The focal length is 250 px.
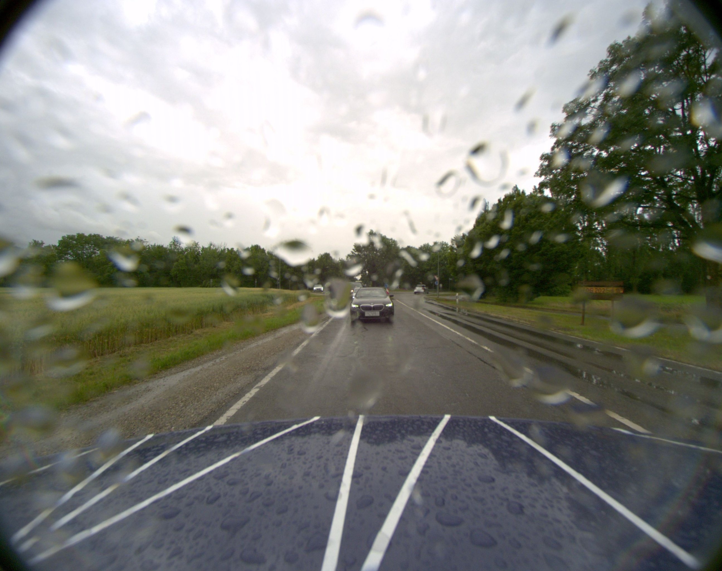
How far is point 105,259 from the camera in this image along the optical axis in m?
73.9

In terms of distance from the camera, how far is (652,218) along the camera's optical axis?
16.5 meters

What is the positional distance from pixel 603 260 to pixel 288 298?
74850 millimetres

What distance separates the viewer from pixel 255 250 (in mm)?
65332

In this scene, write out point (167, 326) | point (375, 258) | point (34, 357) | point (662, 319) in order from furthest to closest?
1. point (375, 258)
2. point (662, 319)
3. point (167, 326)
4. point (34, 357)

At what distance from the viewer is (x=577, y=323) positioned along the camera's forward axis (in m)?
11.3

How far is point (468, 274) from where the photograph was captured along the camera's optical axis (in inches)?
1168

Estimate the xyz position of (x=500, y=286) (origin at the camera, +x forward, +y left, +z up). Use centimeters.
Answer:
(2458, -1339, 20)

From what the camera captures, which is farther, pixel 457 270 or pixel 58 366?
pixel 457 270

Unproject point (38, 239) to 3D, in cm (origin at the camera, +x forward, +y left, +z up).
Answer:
(7325, 9360, 1398)

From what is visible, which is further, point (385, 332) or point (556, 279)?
point (556, 279)

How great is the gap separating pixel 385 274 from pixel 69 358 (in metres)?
45.8

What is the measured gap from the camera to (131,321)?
770 cm

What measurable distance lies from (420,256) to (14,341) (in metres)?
79.3

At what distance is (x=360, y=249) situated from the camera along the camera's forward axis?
49.6m

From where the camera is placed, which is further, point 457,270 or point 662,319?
point 457,270

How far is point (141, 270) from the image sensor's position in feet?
214

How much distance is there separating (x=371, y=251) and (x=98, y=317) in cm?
4258

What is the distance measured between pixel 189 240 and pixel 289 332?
78076 millimetres

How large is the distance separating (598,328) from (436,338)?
7683 mm

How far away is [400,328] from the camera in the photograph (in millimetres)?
9805

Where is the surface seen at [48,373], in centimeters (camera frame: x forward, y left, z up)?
(548, 679, -183)

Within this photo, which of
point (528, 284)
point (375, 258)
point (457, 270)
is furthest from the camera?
point (375, 258)
